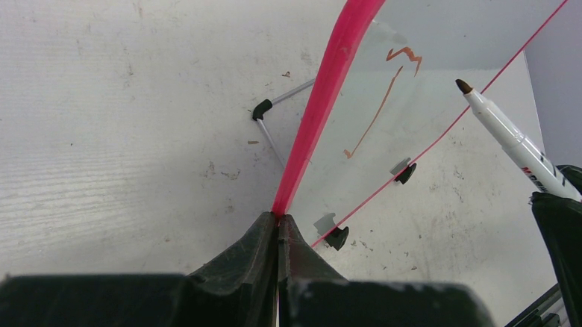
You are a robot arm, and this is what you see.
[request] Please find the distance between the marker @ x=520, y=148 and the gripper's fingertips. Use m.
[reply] 0.106 metres
